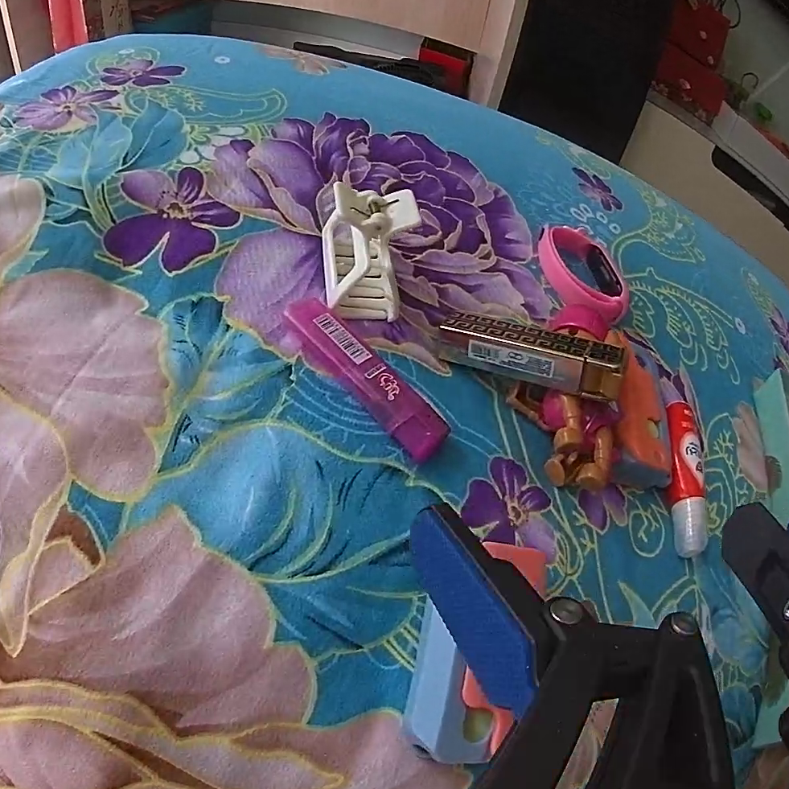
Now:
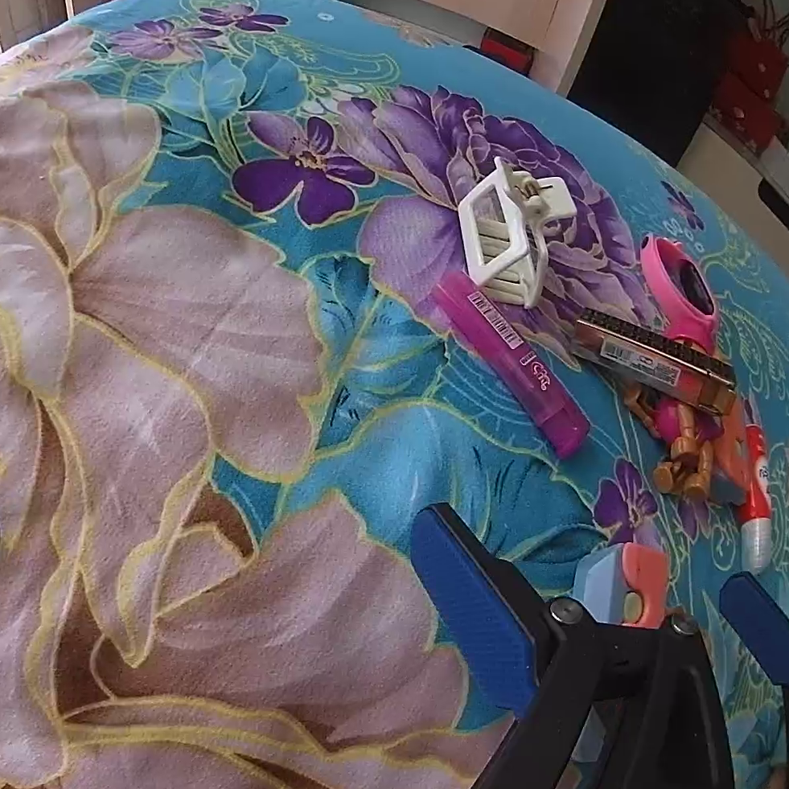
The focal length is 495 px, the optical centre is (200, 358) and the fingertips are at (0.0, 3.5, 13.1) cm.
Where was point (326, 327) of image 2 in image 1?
[173, 364]
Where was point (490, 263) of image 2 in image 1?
[340, 284]
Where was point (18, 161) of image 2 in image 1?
out of view
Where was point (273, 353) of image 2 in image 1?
[122, 392]
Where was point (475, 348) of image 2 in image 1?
[324, 367]
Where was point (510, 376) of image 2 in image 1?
[357, 390]
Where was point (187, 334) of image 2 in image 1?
[53, 383]
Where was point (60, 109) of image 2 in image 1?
out of view
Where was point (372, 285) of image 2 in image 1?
[224, 320]
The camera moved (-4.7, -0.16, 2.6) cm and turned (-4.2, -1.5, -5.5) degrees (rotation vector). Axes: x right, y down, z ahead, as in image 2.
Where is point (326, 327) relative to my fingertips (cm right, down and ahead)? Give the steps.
In image 1: (173, 364)
Lens distortion: small
With the camera's turn undone = (173, 364) rotated by (4.2, 1.5, 5.5) degrees = (187, 326)
Parallax in x = 187 − 326 = -139 px
Pixels from centre = 187 − 200 = -13 px
Depth = (focal length × move right − pixels from centre × move ahead) ÷ parallax = (495 × (-4.7) − (-13) × 2.6) ÷ (-139) = (-2326.5 − (-33.8)) ÷ (-139) = -2292.7 ÷ (-139) = 16.5 cm
Right of the camera = (x − centre x) × depth ÷ focal length = (326 − 200) × 16.5 ÷ 495 = 4.2 cm
Down from the camera = (y − centre y) × depth ÷ focal length = (327 − 358) × 16.5 ÷ 495 = -1.0 cm
Offset = (right, down, depth) − fingertips = (4.2, -1.0, 16.5) − (0.0, 3.5, 13.1) = (4.2, -4.5, 3.4) cm
Between the fingers? no
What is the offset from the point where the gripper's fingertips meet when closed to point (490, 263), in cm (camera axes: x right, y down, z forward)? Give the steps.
In image 1: (340, 284)
Lens distortion: too large to triangulate
Estimated depth ≈ 16.7 cm
Right of the camera ≈ 11.3 cm
Down from the camera ≈ -3.7 cm
Offset = (right, down, depth) − fingertips = (11.3, -3.7, 16.7) − (0.0, 3.5, 13.1) = (11.3, -7.2, 3.6) cm
Between the fingers? no
